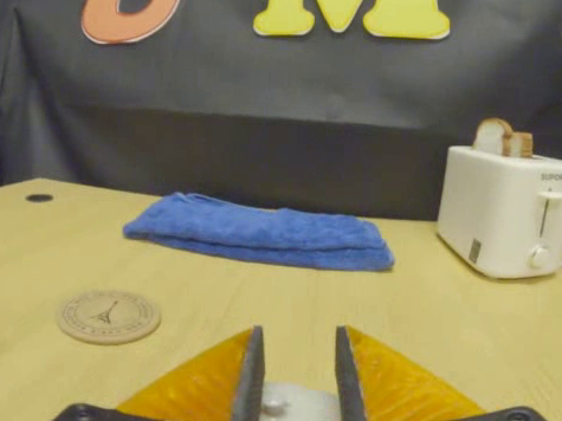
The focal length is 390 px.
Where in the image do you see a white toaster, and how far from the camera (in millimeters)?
(509, 211), 380 millimeters

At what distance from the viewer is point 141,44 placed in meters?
0.67

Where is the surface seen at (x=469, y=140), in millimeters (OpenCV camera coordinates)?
(309, -124, 556)

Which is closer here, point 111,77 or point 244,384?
point 244,384

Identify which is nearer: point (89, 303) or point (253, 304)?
point (89, 303)

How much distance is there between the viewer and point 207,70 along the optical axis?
0.65 meters

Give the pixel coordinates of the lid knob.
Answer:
(272,403)

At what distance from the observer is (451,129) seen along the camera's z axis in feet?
1.83

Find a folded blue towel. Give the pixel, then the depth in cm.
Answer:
(259, 230), 48.8 cm

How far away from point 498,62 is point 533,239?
34.6 cm

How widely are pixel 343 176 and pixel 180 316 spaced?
1.336 ft

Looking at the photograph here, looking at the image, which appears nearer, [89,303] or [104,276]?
[89,303]

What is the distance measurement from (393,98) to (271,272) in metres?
0.37

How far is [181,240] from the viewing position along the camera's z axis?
0.48 m

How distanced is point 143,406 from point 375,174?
1.907 feet

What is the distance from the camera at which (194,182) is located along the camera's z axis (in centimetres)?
69.6

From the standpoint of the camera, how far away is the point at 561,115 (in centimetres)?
49.3

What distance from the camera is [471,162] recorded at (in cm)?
46.4

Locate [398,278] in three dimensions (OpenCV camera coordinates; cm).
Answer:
(13.7, 9.5, 42.9)

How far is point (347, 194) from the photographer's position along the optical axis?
64.4 centimetres
